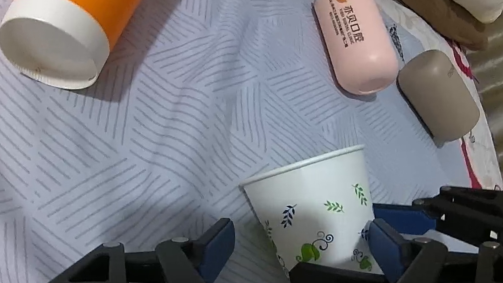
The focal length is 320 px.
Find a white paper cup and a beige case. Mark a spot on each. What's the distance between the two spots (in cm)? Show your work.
White paper cup: at (312, 207), depth ≈ 14.7 cm
Beige case: at (429, 81), depth ≈ 34.2 cm
Gap across the image ≈ 18.3 cm
Depth gap = 34.2 - 14.7 = 19.5 cm
Total distance = √(gap across the image² + depth gap²) = √(18.3² + 19.5²) = 26.7 cm
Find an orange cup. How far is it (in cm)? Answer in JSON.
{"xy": [68, 14], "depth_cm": 9.0}
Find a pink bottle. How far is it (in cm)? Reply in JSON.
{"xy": [361, 51], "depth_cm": 25.4}
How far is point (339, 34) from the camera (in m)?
0.265
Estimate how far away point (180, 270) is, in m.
0.080
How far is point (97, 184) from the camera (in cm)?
13.0
